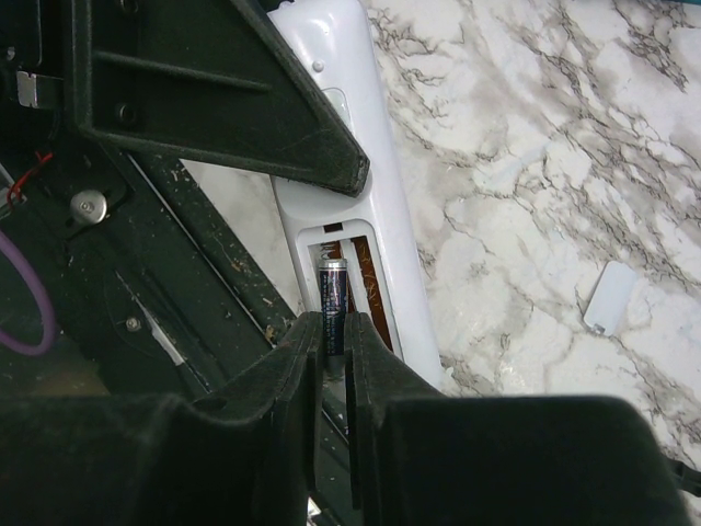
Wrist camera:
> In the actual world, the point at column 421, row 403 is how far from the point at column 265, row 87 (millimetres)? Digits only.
111
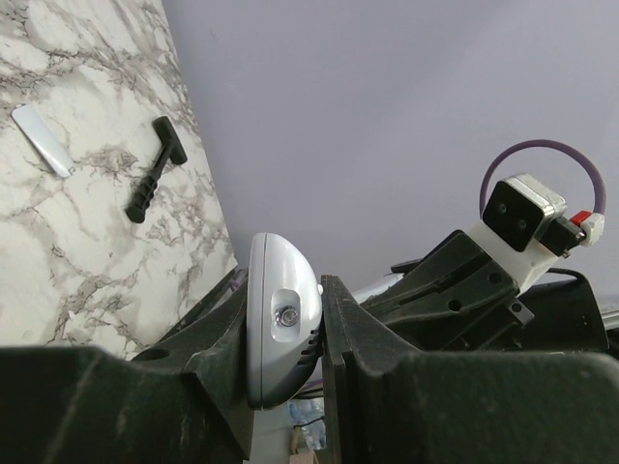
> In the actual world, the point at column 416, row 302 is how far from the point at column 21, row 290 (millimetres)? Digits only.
268
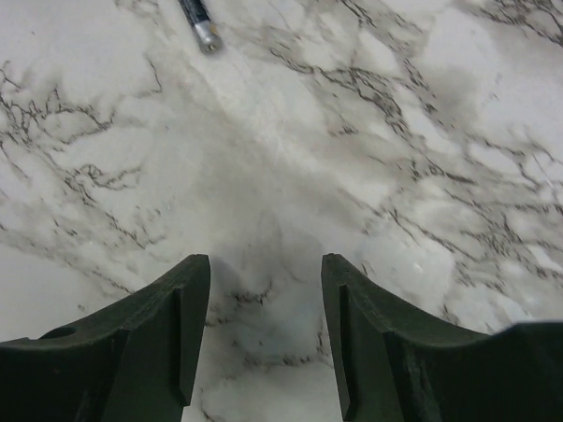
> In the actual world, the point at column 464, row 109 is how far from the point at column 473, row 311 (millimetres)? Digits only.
88
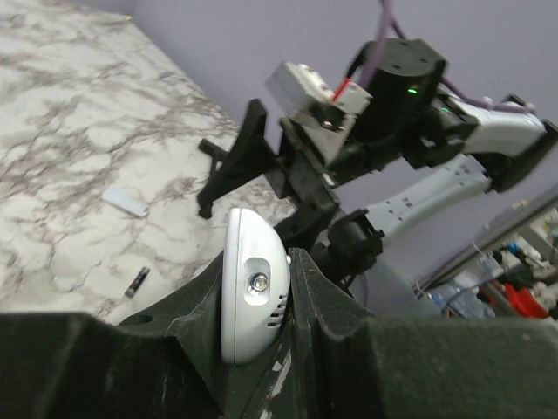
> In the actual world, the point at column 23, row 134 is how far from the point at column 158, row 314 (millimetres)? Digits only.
481
